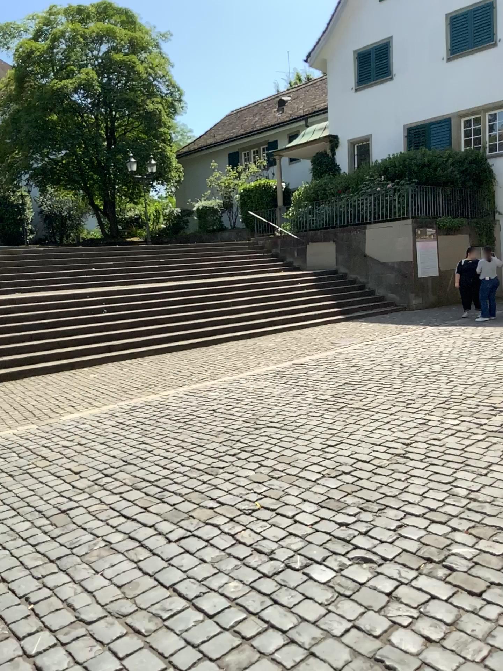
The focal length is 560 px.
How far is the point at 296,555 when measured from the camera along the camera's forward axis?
2.87 metres

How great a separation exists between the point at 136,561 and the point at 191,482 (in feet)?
3.74

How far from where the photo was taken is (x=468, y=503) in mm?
3318

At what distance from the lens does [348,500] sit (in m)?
3.53

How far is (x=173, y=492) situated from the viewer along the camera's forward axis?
3898 mm

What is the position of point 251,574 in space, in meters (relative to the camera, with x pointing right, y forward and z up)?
(-0.01, 2.73, -1.18)

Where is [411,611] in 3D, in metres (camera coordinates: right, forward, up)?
(0.67, 2.35, -1.17)

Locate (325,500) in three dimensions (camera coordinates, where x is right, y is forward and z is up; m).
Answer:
(0.46, 3.55, -1.07)

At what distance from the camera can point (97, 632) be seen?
239 centimetres

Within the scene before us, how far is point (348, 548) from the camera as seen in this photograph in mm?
2916

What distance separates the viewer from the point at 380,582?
8.46 feet

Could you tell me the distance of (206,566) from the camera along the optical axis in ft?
9.32

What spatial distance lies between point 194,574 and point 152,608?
1.01 ft

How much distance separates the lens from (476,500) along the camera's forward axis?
11.0 ft
